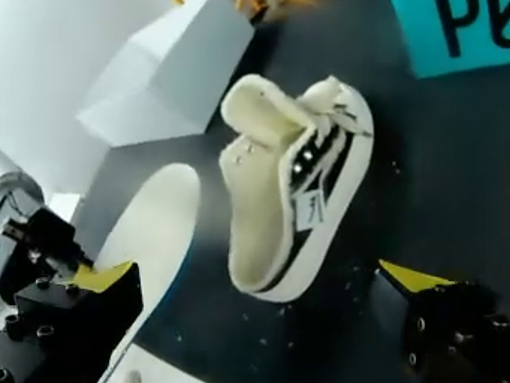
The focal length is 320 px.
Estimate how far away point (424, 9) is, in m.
0.270
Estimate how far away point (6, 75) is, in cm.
115.3
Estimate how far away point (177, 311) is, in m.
0.367
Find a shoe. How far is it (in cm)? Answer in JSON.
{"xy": [295, 178], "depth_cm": 27.2}
